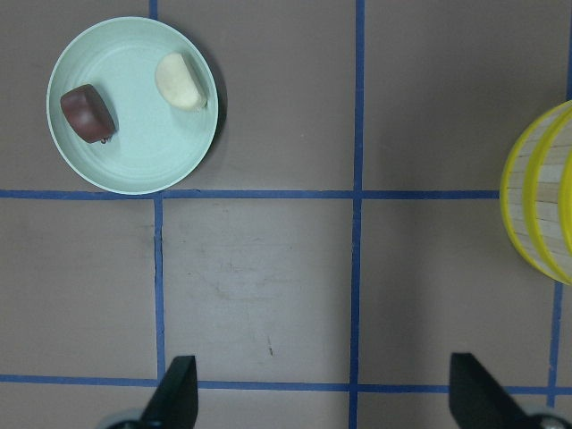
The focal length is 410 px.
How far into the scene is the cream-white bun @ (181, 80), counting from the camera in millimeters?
449 mm
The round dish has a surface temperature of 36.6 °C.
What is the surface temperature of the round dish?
36.6 °C
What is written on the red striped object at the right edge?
It's yellow and white, not red, and no writing is visible.
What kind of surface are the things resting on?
They are on a flat grey-brown surface marked with a grid of blue lines.
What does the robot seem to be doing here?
It seems to be moving small food-like items onto or off a round dish.
